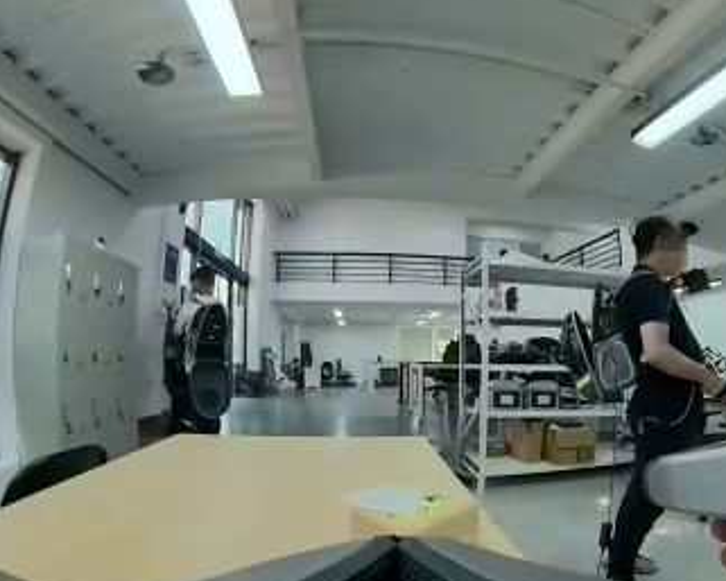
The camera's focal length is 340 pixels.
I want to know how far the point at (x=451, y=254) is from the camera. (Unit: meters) Depth: 5.188 meters.
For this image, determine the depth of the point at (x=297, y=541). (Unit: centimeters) Looks like 43.3 centimeters.
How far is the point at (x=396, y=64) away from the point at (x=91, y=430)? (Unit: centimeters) Somewhere around 295.4 centimeters.
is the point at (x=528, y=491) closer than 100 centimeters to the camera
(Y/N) N
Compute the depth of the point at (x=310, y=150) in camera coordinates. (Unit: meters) Its depth is about 2.644 meters.
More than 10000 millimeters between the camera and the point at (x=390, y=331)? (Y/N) N
